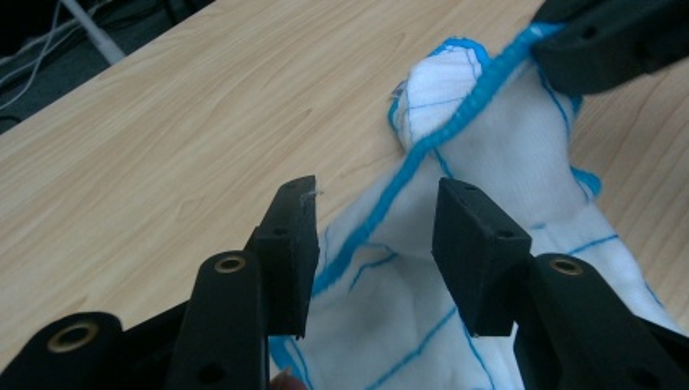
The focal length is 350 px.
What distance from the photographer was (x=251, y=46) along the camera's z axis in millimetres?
296

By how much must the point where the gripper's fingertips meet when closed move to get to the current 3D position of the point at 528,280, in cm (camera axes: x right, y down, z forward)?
(2.6, 0.9, -4.5)

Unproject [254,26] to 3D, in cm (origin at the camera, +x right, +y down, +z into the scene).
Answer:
(-8.0, -14.9, 31.1)

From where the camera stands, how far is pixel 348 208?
194mm

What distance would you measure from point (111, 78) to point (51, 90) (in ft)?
4.885

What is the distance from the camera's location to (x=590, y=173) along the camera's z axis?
187 millimetres

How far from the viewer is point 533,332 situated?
63 millimetres

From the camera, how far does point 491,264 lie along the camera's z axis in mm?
71

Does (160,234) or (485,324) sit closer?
(485,324)

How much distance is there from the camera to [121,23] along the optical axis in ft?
5.111

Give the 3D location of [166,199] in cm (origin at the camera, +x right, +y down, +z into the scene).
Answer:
(-11.5, 0.2, 22.6)

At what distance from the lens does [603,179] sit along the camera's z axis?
0.183 metres

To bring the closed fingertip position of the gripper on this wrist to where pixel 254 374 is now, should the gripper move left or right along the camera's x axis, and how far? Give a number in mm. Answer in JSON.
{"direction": "left", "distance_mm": 21}

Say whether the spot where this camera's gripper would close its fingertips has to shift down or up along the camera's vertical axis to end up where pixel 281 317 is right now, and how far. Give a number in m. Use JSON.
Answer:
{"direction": "down", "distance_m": 0.018}

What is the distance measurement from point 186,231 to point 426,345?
149 mm

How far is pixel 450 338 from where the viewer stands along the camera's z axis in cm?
15.2

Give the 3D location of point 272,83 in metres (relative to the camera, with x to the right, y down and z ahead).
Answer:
(-0.055, -0.085, 0.266)

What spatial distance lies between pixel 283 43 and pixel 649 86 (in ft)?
0.831

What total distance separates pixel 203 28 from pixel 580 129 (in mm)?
315

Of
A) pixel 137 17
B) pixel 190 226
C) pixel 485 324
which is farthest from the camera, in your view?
pixel 137 17

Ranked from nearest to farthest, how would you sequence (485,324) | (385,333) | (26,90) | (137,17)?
(485,324) → (385,333) → (26,90) → (137,17)

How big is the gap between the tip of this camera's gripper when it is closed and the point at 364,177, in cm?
9.7

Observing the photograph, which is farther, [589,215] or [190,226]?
[190,226]

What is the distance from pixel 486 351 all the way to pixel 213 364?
133mm

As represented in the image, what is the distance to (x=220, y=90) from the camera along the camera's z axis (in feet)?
0.896

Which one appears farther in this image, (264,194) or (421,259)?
(264,194)

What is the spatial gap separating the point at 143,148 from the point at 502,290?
26.0 centimetres
